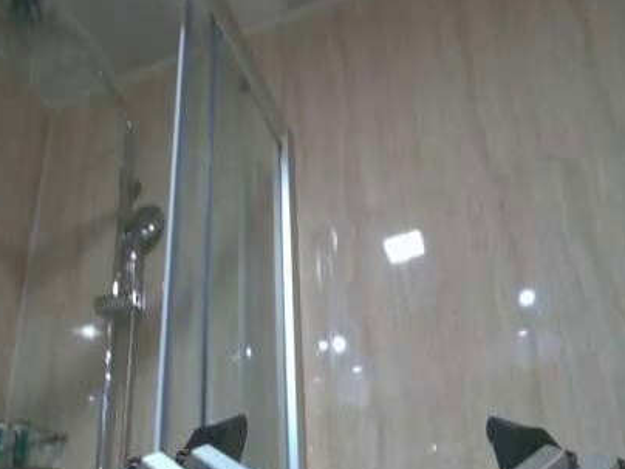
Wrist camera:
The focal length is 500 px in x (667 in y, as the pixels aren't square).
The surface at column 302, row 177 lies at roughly 1.29 m from the camera.
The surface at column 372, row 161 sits 1.23 m from the camera.
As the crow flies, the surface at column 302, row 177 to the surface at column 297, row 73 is 0.26 m.
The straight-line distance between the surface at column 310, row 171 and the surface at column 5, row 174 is 0.89 m.
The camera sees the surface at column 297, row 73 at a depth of 1.42 m.
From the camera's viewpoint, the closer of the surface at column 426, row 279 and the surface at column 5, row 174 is the surface at column 426, row 279.
